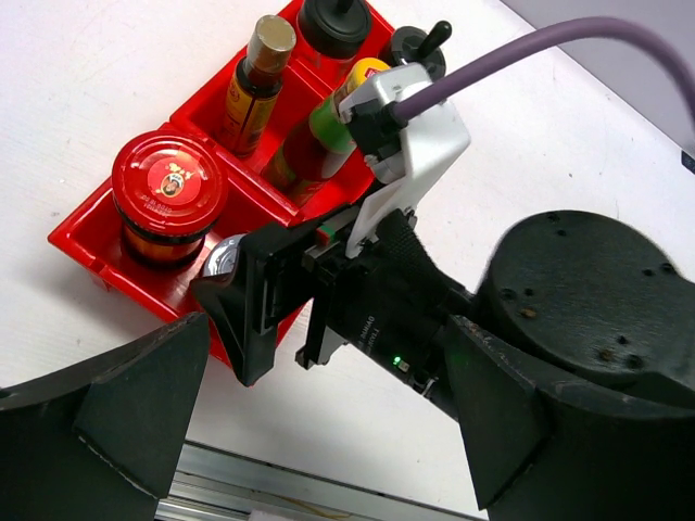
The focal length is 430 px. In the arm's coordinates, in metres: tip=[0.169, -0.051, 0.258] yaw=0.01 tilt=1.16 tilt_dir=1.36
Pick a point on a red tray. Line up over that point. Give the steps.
Red tray: pixel (88, 236)
Going straight down, the gripper lands at: (270, 324)
Error right in the image ≈ -0.090 m
Error up in the image ≈ 0.065 m
Image right, in the arm's axes = (cos(yaw), sin(yaw)) = (cos(0.01), sin(0.01)) = (1.000, 0.010)
Image up, in the arm's axes = (-sin(yaw), cos(yaw)) = (-0.010, 1.000)
Move = error right × image right + error up × image up = -0.090 × (1.000, 0.010) + 0.065 × (-0.010, 1.000) = (-0.091, 0.064) m
Target = tip + move = (0.169, -0.051) + (-0.091, 0.064) = (0.078, 0.013) m
Length of the move = √((-0.091)² + 0.064²) = 0.111 m
Lined up before the move (within 0.02 m)? 0.111 ≥ 0.02, so no
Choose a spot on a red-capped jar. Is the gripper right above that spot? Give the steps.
Red-capped jar: pixel (169, 185)
Going straight down, the gripper lands at: (270, 324)
Error right in the image ≈ -0.046 m
Error up in the image ≈ 0.082 m
Image right, in the arm's axes = (cos(yaw), sin(yaw)) = (cos(0.01), sin(0.01)) = (1.000, 0.010)
Image up, in the arm's axes = (-sin(yaw), cos(yaw)) = (-0.010, 1.000)
Move = error right × image right + error up × image up = -0.046 × (1.000, 0.010) + 0.082 × (-0.010, 1.000) = (-0.047, 0.082) m
Target = tip + move = (0.169, -0.051) + (-0.047, 0.082) = (0.122, 0.031) m
Length of the move = √((-0.047)² + 0.082²) = 0.095 m
Lined up (within 0.02 m)? 0.095 ≥ 0.02, so no
